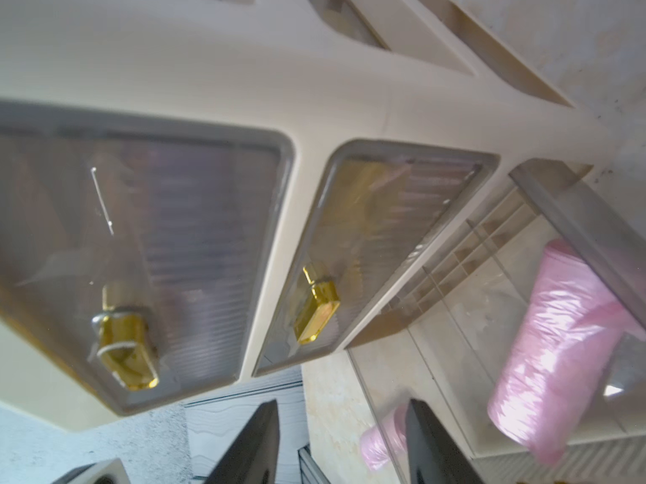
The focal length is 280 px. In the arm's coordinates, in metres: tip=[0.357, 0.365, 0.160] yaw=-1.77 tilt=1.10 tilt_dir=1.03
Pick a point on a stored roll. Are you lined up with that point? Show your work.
Stored roll: pixel (558, 340)
Spot straight below the gripper: (521, 340)
Error right in the picture ≈ 0.016 m
Error up in the picture ≈ 0.008 m
Picture right, in the arm's axes = (cos(yaw), sin(yaw)) = (cos(-1.77), sin(-1.77)) = (-0.198, -0.980)
Picture up, in the arm's axes = (-sin(yaw), cos(yaw)) = (0.980, -0.198)
Move = error right × picture right + error up × picture up = 0.016 × (-0.198, -0.980) + 0.008 × (0.980, -0.198) = (0.005, -0.017) m
New position = tip + move = (0.357, 0.365) + (0.005, -0.017) = (0.362, 0.348) m
Distance to move = √(0.005² + (-0.017)²) = 0.018 m
Lined up (within 0.02 m)? 0.018 < 0.02, so yes
